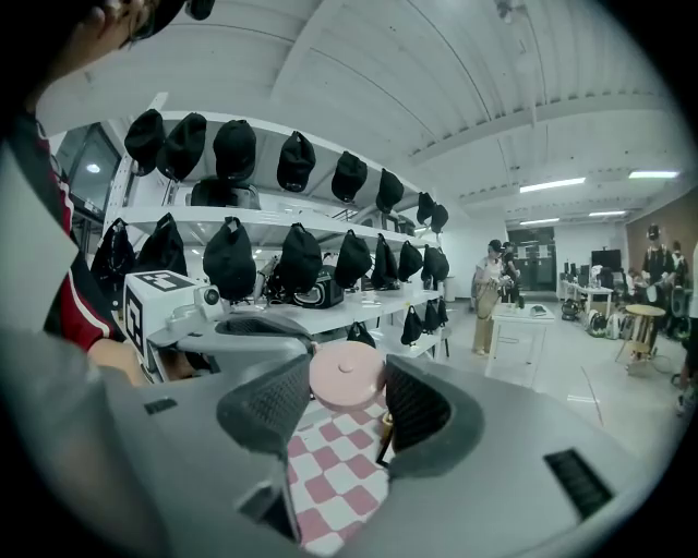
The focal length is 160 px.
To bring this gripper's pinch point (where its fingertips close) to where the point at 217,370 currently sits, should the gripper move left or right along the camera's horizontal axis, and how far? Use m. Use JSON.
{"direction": "left", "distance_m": 0.088}

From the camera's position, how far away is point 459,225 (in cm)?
392.3

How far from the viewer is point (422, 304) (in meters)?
1.156

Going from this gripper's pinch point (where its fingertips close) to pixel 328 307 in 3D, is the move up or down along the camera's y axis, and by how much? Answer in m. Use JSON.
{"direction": "down", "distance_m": 0.113}

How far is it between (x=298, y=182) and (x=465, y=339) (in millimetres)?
3127

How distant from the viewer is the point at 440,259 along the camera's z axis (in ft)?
3.645

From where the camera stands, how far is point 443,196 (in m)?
3.035

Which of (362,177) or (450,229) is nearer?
(362,177)

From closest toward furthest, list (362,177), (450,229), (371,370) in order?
(371,370), (362,177), (450,229)

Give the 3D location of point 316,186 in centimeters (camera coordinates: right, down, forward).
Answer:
(-22.0, -64.1, 106.0)

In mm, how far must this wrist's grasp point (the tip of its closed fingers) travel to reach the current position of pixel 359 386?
27

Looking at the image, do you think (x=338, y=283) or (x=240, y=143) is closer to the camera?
(x=240, y=143)

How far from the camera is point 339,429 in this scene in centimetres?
47.0

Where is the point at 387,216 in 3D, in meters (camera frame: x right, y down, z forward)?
(0.270, -0.419, 1.063)

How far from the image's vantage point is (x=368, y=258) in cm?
65.2

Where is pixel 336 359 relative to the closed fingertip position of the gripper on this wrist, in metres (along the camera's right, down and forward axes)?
(-0.001, 0.007, 0.006)

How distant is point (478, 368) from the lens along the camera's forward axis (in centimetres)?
150.7

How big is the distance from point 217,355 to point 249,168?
0.631 m

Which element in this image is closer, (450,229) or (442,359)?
(442,359)

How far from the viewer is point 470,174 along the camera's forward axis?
2227mm

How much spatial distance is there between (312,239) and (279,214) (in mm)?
162

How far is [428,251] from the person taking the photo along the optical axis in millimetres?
1101

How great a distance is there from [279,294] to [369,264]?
600 mm

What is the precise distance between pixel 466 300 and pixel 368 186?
4.432 m

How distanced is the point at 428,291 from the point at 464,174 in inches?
101.89

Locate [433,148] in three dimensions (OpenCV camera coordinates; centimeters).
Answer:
(111.9, -169.2, 167.8)

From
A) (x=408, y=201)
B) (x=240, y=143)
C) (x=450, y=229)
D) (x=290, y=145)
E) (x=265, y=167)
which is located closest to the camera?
(x=240, y=143)
